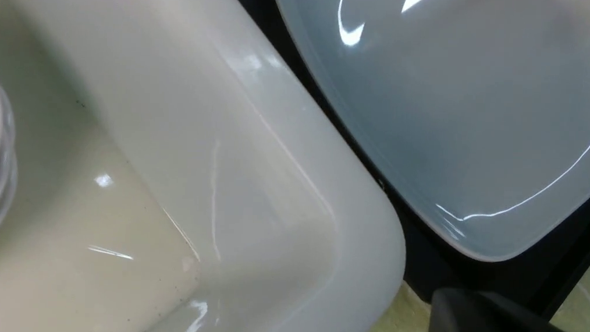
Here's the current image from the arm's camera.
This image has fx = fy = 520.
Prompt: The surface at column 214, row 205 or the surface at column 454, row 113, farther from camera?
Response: The surface at column 454, row 113.

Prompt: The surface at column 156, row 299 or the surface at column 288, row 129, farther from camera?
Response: The surface at column 156, row 299.

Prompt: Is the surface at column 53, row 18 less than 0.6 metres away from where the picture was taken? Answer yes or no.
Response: yes

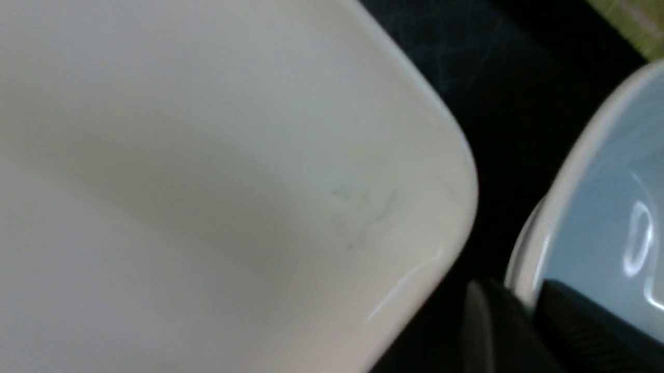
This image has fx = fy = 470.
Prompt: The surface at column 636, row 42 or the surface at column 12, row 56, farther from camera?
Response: The surface at column 636, row 42.

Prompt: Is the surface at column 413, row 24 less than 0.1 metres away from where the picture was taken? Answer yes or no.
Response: no

